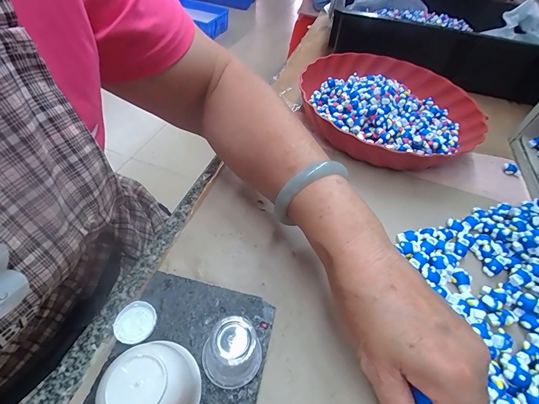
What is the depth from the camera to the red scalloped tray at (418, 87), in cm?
41.5
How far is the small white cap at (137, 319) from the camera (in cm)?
19.7
